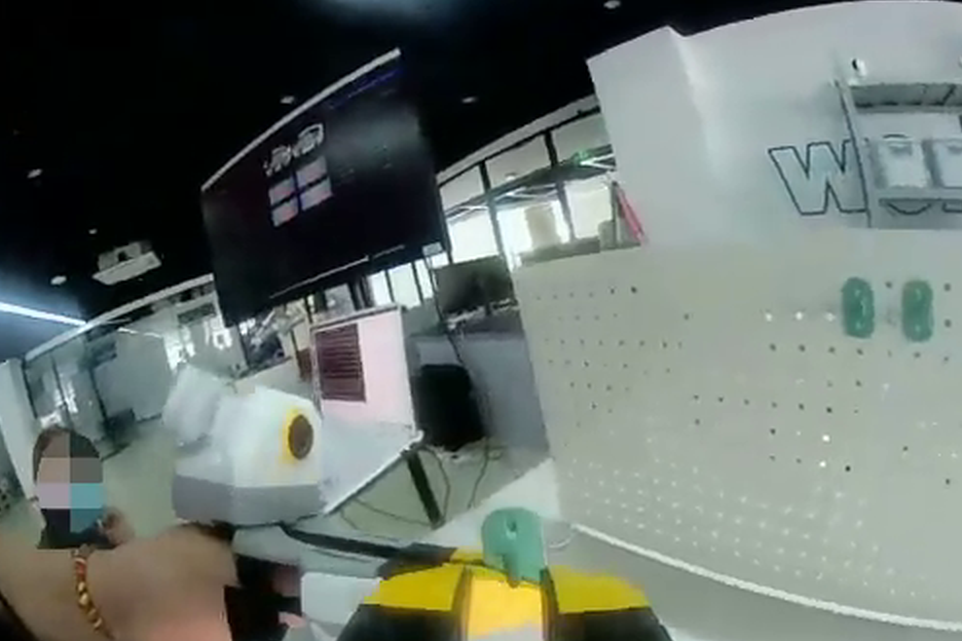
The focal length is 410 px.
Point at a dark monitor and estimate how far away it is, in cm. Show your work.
Pixel: (466, 285)
Edges: (470, 262), (476, 308)
Size in pixels = √((476 − 470)² + (308 − 262)²) = 46 px
Actual size ≈ 36.7 cm
Depth = focal length × actual size / size in pixels = 410 × 36.7 / 46 = 327.1 cm
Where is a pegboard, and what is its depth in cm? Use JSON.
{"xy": [795, 480], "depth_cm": 29.0}
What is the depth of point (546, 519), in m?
0.600
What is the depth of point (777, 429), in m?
0.293
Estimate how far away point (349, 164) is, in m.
0.560
